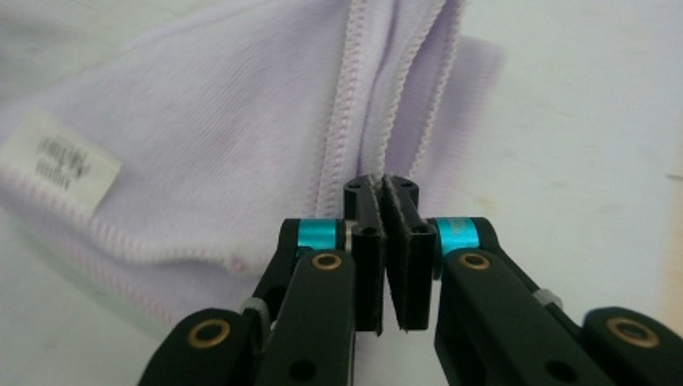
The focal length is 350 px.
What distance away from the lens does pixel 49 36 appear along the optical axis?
0.829 ft

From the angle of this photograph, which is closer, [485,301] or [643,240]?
[485,301]

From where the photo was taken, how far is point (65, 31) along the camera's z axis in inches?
10.03

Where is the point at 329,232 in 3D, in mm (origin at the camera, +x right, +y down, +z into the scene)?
(-3, 10, 87)

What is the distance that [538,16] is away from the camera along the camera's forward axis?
0.227 metres

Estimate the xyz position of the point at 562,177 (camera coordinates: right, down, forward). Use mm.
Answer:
(105, -8, 164)

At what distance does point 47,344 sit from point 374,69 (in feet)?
0.561

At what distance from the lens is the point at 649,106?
0.602ft

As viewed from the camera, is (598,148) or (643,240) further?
(598,148)

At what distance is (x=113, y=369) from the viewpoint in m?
0.128

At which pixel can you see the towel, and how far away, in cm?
(200, 137), 17.2 cm

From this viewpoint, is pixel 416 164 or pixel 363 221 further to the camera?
pixel 416 164

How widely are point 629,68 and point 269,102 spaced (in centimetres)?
20.4

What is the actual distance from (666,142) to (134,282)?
0.252m

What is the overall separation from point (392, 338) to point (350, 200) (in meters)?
0.062

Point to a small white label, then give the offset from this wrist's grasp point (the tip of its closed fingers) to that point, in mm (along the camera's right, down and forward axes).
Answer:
[62,161], offset (-145, -24, 57)

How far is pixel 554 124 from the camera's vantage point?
0.592 feet

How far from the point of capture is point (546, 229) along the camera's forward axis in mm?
151

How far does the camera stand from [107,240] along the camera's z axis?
0.147 m
